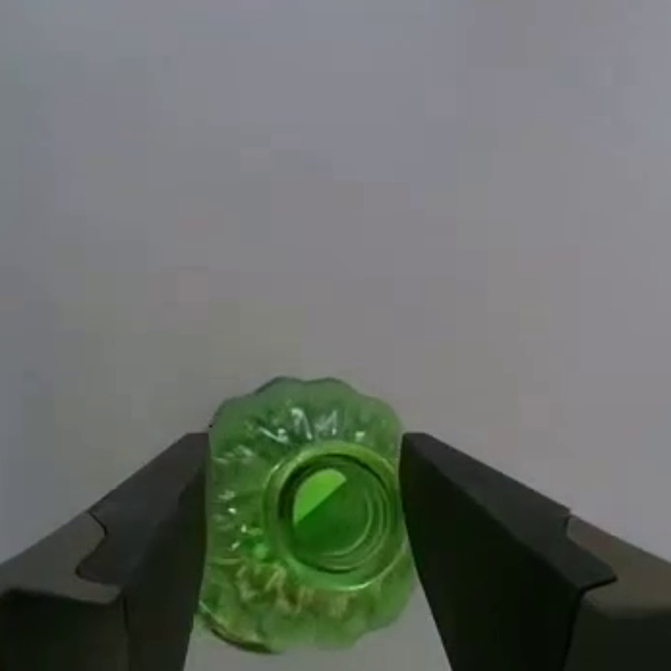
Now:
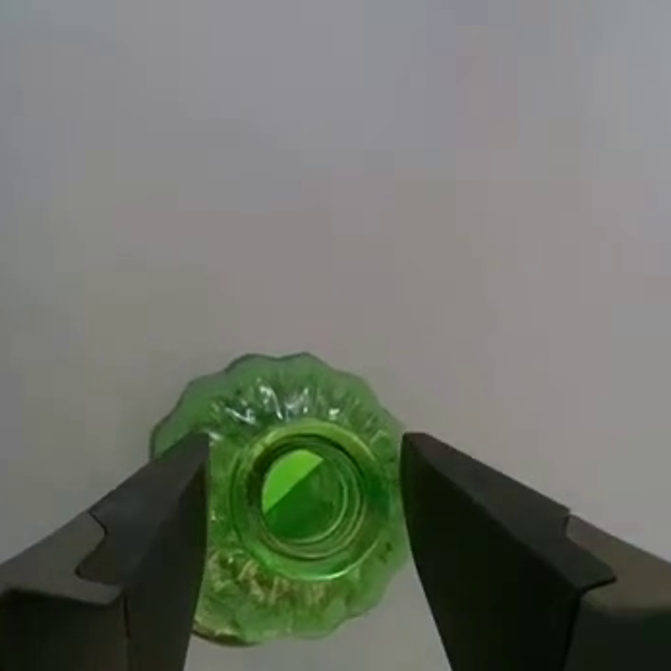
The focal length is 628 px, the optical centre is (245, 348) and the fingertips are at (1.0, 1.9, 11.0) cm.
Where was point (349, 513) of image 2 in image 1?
[373, 529]
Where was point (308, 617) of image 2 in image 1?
[331, 628]
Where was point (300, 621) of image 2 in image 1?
[323, 631]
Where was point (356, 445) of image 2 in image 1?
[382, 465]
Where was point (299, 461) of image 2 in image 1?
[327, 479]
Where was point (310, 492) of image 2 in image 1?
[336, 507]
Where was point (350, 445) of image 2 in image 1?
[377, 465]
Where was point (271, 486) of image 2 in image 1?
[301, 501]
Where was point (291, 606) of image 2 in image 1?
[314, 616]
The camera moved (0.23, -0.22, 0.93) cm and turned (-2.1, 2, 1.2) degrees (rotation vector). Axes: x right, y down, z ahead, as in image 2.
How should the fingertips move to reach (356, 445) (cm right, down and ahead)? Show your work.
In image 1: (382, 465)
Lens distortion: small
Without the rotation = (382, 465) rotated by (2.1, -2, -1.2) degrees = (361, 438)
Disparity in y = 438 − 445 = -7 px, too small to triangulate
Depth ≈ 11.1 cm
Right of the camera = (x − centre x) × depth / focal length = (356 − 245) × 11.1 / 628 = 2.0 cm
Down from the camera = (y − centre y) × depth / focal length = (445 − 348) × 11.1 / 628 = 1.7 cm
Offset = (right, down, depth) − fingertips = (2.0, 1.7, 11.1) − (1.0, 1.9, 11.0) = (1.0, -0.2, 0.1) cm
If I closed now, would that point be between the fingertips? yes
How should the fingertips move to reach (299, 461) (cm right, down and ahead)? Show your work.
In image 1: (327, 479)
Lens distortion: small
Without the rotation = (327, 479) rotated by (2.1, -2, -1.2) degrees = (307, 453)
Disparity in x = 307 − 299 = 8 px, too small to triangulate
Depth ≈ 11.0 cm
Right of the camera = (x − centre x) × depth / focal length = (299 − 245) × 11.0 / 628 = 0.9 cm
Down from the camera = (y − centre y) × depth / focal length = (461 − 348) × 11.0 / 628 = 2.0 cm
Offset = (right, down, depth) − fingertips = (0.9, 2.0, 11.0) − (1.0, 1.9, 11.0) = (-0.1, 0.1, 0.0) cm
If I closed now, would that point be between the fingertips? yes
